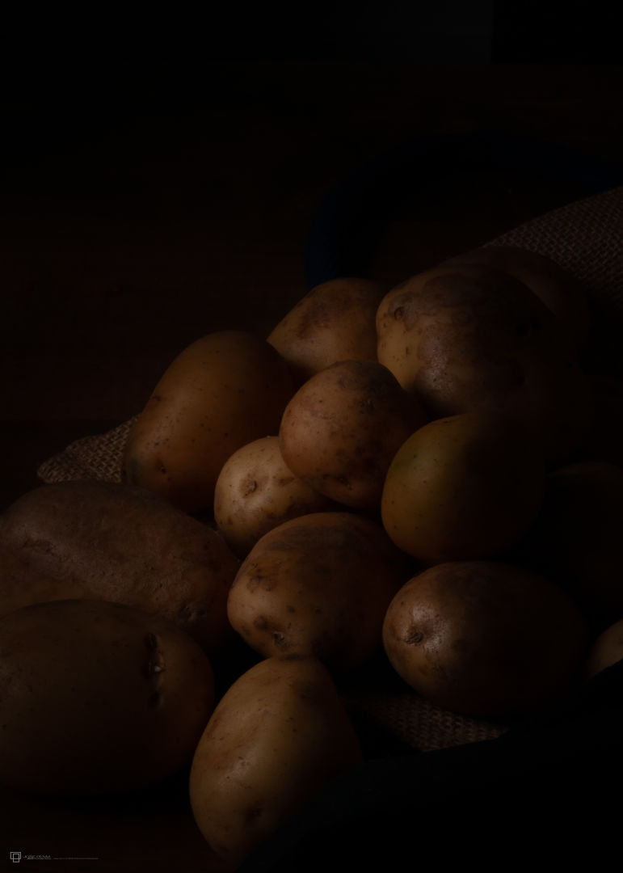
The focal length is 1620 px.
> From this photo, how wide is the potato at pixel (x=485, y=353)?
Around 2.5 in.
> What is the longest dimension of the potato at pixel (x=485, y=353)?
Around 3.9 in.
